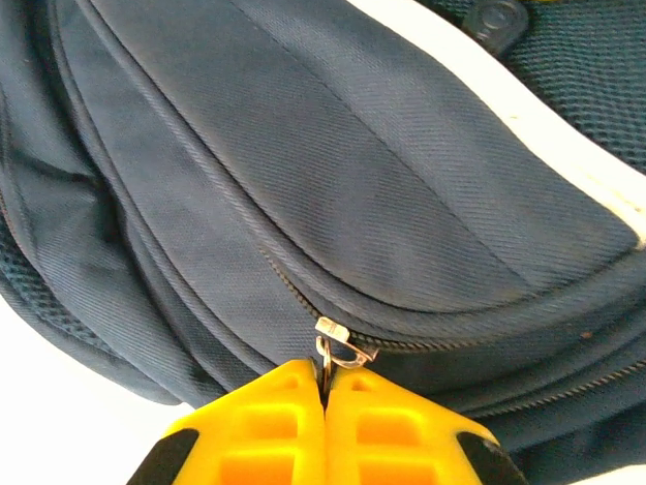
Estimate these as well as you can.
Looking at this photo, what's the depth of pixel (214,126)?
I'd estimate 10.1 cm.
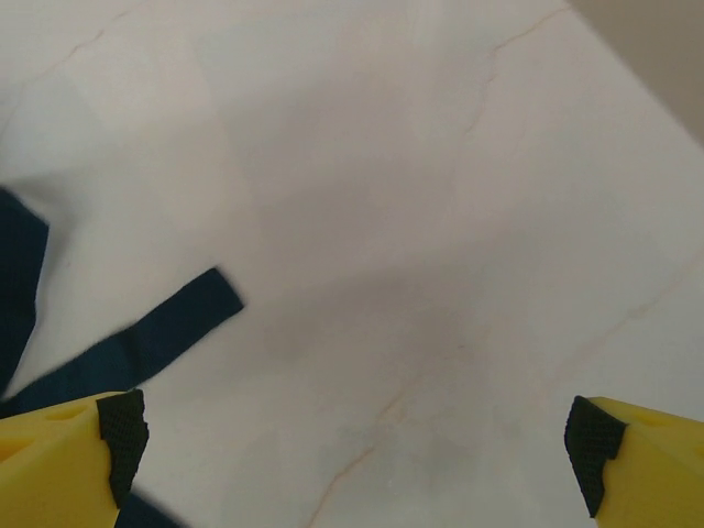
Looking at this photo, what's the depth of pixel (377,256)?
I'd estimate 20.0 cm.
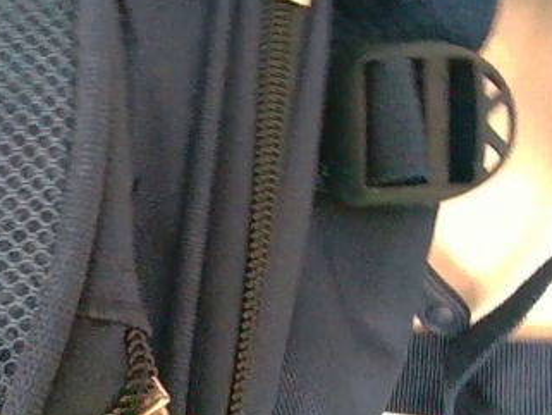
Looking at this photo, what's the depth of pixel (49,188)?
I'd estimate 7.4 cm.
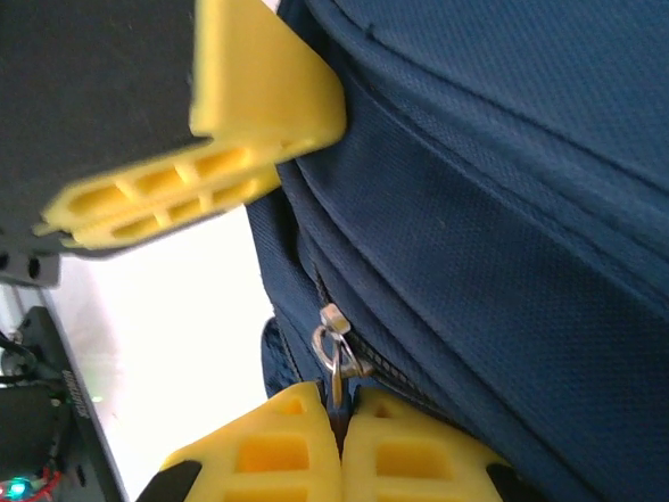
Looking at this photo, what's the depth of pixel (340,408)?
I'd estimate 7.9 cm.
